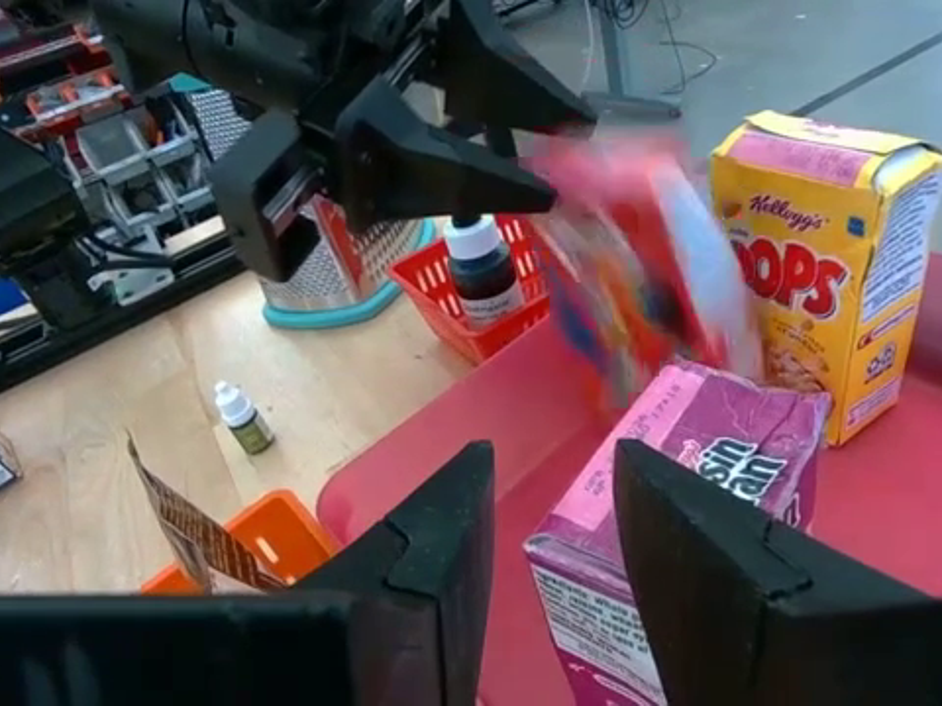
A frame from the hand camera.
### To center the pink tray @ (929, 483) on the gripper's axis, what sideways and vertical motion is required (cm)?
right: 17.0 cm, then down: 8.5 cm

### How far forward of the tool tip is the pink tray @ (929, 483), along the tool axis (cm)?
12.9 cm

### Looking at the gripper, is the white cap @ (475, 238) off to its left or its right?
left

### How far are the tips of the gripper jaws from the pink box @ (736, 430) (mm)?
64 mm

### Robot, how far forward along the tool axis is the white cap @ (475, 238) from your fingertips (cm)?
22.3 cm

